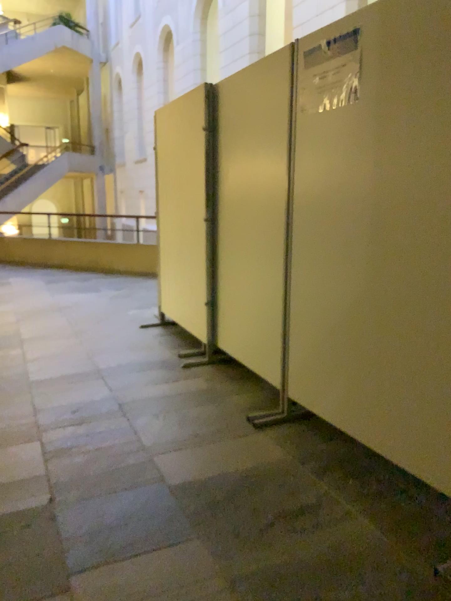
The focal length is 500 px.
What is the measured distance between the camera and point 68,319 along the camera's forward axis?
488cm

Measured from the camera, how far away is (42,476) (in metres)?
2.19

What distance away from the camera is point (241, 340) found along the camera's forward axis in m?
3.26

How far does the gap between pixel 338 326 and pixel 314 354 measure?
255 millimetres

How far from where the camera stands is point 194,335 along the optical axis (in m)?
3.94

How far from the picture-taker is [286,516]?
1907 millimetres

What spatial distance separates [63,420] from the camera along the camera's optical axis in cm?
274

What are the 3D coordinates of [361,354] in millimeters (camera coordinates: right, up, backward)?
(585, -259, -2154)

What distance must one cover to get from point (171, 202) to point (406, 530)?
10.0 ft

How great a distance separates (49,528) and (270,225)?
1802mm

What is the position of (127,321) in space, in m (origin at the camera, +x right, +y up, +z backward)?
(-0.93, -0.27, -4.82)

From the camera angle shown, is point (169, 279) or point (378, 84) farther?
point (169, 279)

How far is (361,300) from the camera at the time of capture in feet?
6.98

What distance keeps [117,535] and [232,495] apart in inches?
18.9

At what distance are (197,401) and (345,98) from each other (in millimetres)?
1825

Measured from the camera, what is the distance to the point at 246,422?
2705 mm

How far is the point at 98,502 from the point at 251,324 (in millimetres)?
1444

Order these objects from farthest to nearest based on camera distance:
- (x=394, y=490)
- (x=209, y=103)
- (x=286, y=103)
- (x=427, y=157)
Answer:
(x=209, y=103) > (x=286, y=103) > (x=394, y=490) > (x=427, y=157)

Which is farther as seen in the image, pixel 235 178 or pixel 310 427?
pixel 235 178

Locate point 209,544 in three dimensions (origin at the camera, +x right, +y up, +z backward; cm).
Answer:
(-5, -87, -175)

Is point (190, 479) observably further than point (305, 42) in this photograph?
No

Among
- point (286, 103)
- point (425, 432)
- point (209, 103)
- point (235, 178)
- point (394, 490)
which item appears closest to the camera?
point (425, 432)

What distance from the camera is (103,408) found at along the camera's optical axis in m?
2.89
